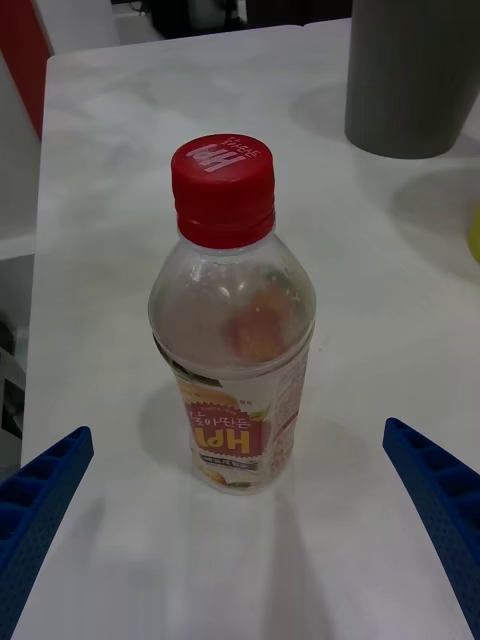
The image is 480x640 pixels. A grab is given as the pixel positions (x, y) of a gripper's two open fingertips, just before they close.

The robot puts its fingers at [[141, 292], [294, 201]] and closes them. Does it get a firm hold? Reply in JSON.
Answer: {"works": true}

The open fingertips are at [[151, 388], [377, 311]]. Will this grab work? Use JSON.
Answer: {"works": false, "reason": "misses"}

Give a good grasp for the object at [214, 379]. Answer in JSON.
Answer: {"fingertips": [[145, 263], [309, 256]]}

